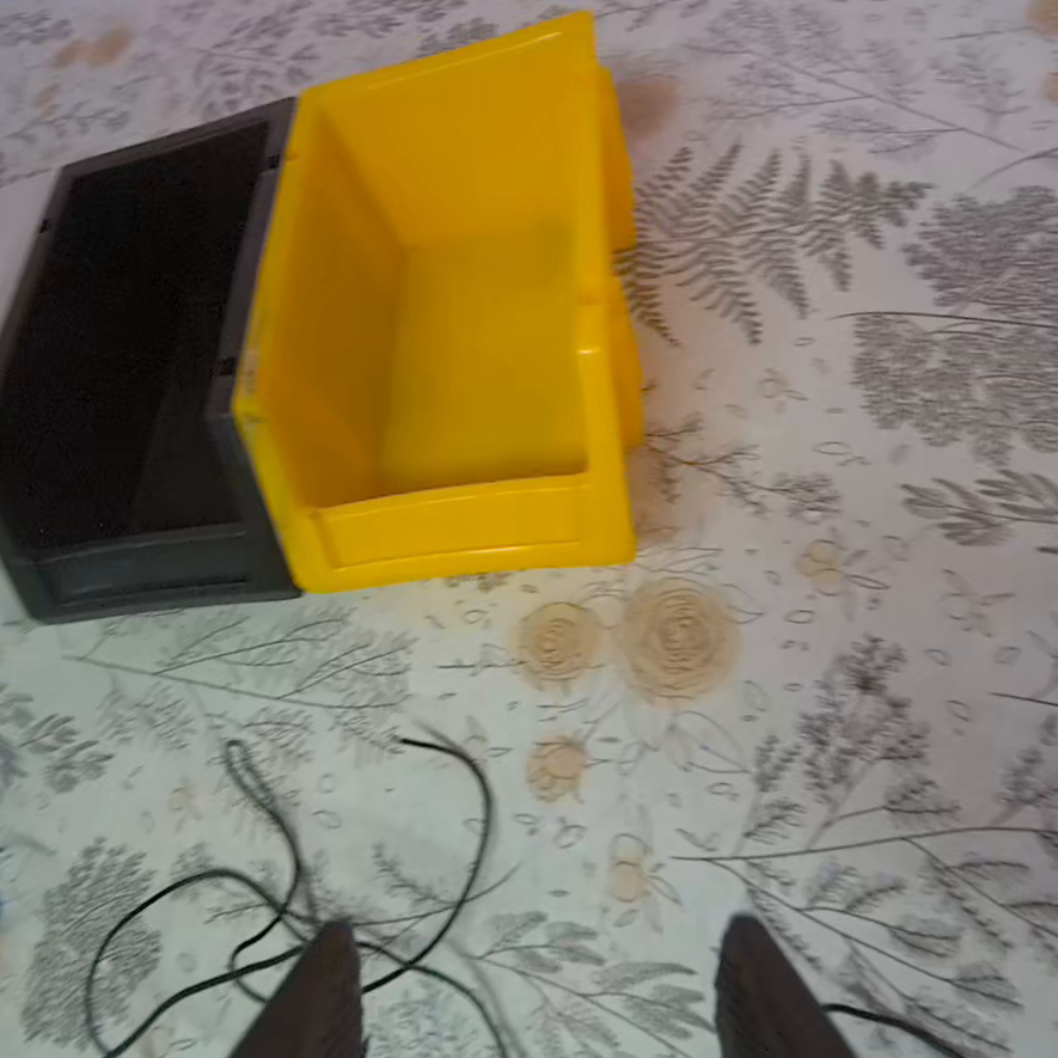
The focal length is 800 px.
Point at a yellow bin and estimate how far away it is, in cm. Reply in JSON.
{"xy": [436, 397], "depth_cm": 33.4}
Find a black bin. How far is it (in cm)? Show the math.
Location: (102, 462)
Opposite edges: (124, 149), (126, 611)
Span in pixels = √((126 - 124)² + (611 - 149)²) = 462 px
Physical span ≈ 18.3 cm
Distance from the camera = focal length × physical span / span in pixels = 800 × 18.3 / 462 = 31.7 cm
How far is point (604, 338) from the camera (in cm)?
22.7
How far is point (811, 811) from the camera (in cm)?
23.2
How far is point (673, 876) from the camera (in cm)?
23.6
